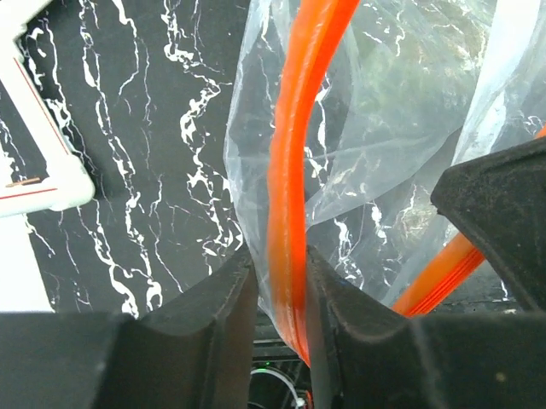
how much farther is pixel <133, 290> compared to pixel <8, 199>

About 10.7 centimetres.

how much farther is pixel <184, 54> compared to pixel <531, 183>

About 26.7 centimetres.

how much farther is pixel <104, 273> compared to pixel <363, 27>

About 12.9 centimetres.

Depth reading at pixel <45, 118>?

About 38.9 centimetres.

Measure how far pixel <531, 183> and pixel <133, 290> are from each other.

About 41.5 centimetres.

